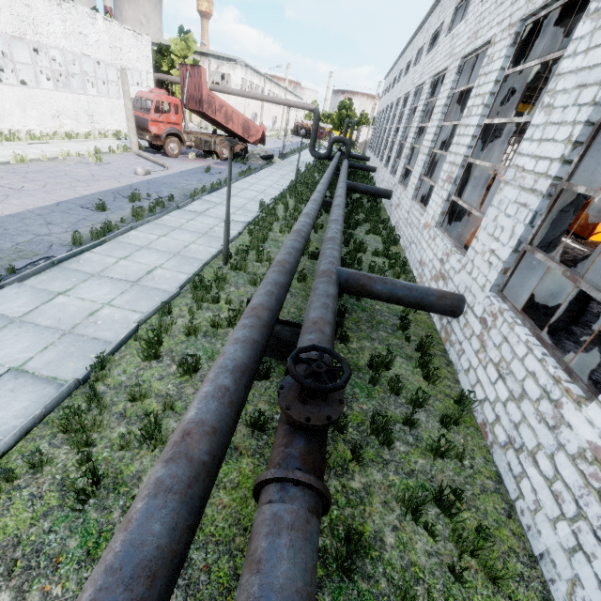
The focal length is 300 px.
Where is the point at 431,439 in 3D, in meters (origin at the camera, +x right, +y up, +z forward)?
(2.13, -2.27, 4.89)

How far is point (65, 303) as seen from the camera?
20.2ft

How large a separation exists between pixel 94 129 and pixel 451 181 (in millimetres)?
27787

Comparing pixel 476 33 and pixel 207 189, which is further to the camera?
pixel 207 189

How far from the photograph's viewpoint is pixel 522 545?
378 cm

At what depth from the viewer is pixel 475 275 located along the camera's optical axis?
658 centimetres

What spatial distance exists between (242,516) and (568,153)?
693cm

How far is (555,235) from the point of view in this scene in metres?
5.83

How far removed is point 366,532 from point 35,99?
1115 inches

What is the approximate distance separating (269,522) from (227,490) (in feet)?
5.11

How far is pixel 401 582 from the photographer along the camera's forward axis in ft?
10.7

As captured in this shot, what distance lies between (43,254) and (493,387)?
1043 centimetres

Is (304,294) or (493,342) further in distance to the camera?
(304,294)

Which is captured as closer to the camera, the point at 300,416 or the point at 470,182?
the point at 300,416

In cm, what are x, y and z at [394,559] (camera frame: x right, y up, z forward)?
(107, -294, 342)

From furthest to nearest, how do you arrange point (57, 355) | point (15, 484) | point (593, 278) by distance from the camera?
point (593, 278) > point (57, 355) > point (15, 484)

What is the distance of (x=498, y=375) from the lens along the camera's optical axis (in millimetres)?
5113

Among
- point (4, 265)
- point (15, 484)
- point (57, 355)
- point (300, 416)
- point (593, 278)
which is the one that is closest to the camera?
point (300, 416)

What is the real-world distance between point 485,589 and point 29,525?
4.95 meters

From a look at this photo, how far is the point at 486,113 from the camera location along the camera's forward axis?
26.8 ft

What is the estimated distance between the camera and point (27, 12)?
1769 cm

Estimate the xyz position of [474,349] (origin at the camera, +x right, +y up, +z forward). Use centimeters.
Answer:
(346, -98, 597)

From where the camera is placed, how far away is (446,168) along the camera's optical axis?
32.6 ft
